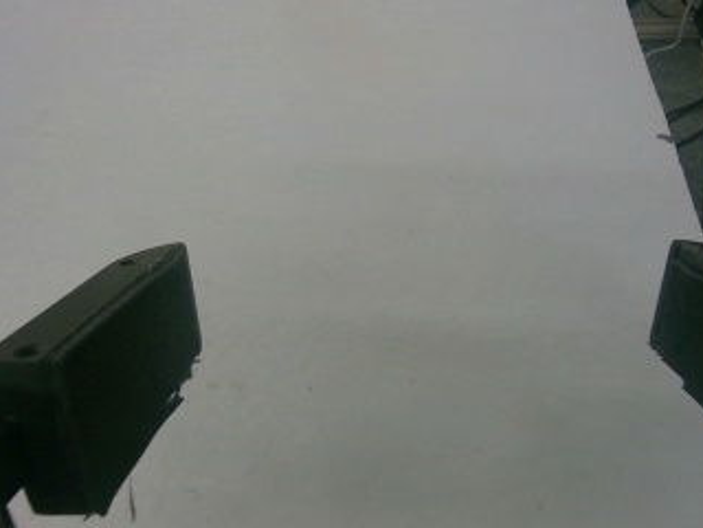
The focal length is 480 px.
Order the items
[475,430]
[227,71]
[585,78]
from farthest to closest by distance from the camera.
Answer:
[227,71] → [585,78] → [475,430]

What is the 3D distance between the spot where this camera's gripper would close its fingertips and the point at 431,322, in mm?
29

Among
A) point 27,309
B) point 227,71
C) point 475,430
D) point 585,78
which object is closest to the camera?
point 475,430

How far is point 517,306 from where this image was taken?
0.136m

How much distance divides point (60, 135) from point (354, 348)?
0.502 ft

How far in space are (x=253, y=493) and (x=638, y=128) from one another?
0.172 meters

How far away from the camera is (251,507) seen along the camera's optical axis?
0.119 m

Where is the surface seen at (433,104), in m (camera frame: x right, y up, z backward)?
(0.032, 0.062, -0.184)

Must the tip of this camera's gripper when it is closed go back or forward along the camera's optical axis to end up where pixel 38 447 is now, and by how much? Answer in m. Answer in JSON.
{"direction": "back", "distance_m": 0.047}

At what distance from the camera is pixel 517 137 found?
0.170m

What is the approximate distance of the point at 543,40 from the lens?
196mm

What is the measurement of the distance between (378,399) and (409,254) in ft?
0.153

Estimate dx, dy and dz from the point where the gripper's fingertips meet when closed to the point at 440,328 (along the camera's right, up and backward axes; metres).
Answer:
(0.008, -0.012, -0.025)

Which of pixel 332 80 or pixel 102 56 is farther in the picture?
pixel 102 56

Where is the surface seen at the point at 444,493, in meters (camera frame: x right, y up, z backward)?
(0.023, -0.056, -0.114)

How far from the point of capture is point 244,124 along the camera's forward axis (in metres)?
0.190

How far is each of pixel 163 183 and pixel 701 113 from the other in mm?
1238

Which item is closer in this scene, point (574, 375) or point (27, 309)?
point (574, 375)

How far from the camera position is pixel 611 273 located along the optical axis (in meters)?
0.138

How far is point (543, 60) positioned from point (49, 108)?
206 millimetres

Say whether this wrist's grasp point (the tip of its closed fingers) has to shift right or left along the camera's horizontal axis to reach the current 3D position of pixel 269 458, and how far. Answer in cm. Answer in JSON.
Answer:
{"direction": "left", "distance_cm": 3.9}

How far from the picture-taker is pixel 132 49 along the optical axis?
0.225m

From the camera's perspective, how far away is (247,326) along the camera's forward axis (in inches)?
5.70

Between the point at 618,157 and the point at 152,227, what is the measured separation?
16.3 centimetres

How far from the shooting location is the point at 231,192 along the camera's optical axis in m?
0.173

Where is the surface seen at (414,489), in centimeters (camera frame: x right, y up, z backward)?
(1.6, -5.5, -11.6)
